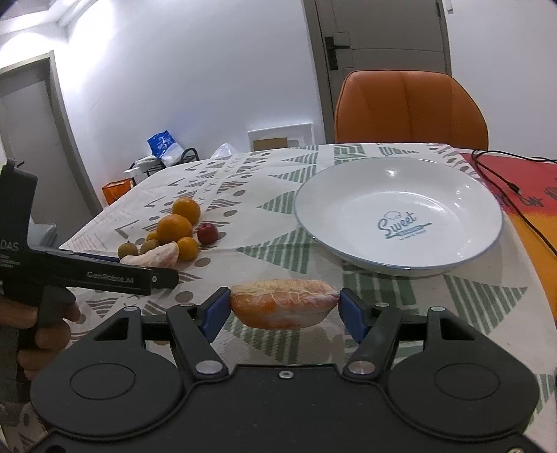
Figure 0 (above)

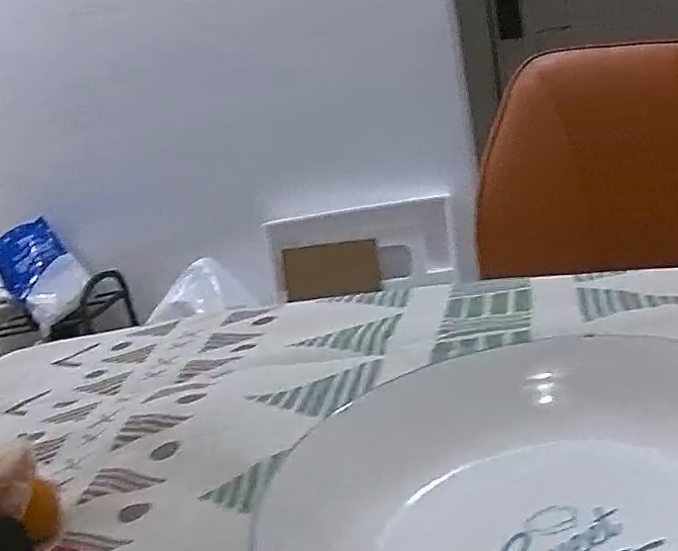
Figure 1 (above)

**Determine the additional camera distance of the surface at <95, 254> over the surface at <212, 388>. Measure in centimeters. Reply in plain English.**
It's 165 cm farther away.

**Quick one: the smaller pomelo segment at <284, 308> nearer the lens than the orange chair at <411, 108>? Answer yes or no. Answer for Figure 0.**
yes

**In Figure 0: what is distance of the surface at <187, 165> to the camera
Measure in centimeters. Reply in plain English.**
About 59 cm from the camera.

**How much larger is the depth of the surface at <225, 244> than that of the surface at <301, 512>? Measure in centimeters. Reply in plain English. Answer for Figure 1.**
About 170 cm further away.

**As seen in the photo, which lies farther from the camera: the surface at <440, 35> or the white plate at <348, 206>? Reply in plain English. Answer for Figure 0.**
It would be the surface at <440, 35>.

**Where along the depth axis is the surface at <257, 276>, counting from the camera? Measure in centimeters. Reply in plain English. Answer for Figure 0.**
About 22 cm from the camera.

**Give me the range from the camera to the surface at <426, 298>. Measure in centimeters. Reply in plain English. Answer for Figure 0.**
Approximately 17 cm.

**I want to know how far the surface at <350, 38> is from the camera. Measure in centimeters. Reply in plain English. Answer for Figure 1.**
Depth: 171 cm.

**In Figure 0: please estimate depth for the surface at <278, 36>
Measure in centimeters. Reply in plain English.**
The depth is 132 cm.

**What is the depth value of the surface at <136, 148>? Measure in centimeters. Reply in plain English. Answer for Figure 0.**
It's 201 cm away.

